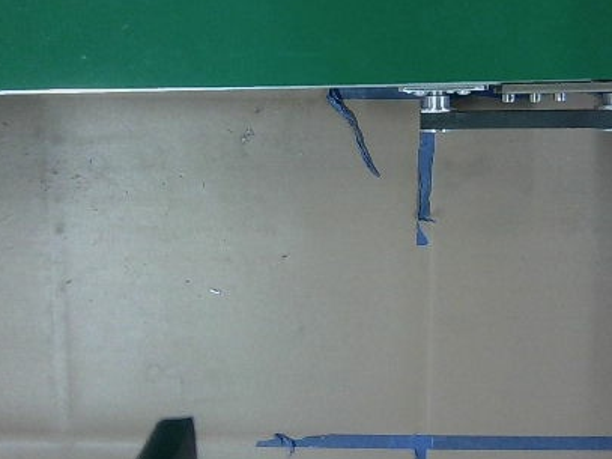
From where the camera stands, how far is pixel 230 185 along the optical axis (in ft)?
1.53

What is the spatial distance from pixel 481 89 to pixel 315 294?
0.18 m

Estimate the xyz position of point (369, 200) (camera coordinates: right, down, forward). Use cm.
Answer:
(4.2, -1.9, 46.1)

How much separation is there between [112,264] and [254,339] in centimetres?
10.9

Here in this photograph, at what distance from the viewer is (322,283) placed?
0.47m

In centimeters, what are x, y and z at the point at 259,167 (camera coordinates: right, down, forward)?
(-3.1, -4.1, 46.3)

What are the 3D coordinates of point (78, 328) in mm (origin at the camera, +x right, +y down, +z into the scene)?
(-154, 67, 495)

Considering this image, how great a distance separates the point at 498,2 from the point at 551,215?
156 mm

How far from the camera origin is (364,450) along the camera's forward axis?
0.49 m

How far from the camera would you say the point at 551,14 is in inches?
14.21

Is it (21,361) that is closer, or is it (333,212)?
(333,212)

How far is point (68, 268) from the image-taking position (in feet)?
1.60

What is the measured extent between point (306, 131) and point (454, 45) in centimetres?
12.4

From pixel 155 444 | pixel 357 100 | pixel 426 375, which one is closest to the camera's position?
pixel 155 444

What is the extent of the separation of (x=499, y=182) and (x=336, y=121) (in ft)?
0.38

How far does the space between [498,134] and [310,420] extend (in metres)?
0.23

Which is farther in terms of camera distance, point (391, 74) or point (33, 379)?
point (33, 379)

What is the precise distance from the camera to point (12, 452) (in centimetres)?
51.7

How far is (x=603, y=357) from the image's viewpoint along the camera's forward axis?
468 millimetres

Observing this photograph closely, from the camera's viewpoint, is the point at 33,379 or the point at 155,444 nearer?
the point at 155,444

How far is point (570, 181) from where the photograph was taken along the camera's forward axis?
44.8 cm

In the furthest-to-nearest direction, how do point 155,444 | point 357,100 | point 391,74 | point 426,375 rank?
point 426,375
point 357,100
point 391,74
point 155,444

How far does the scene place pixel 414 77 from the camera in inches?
14.65
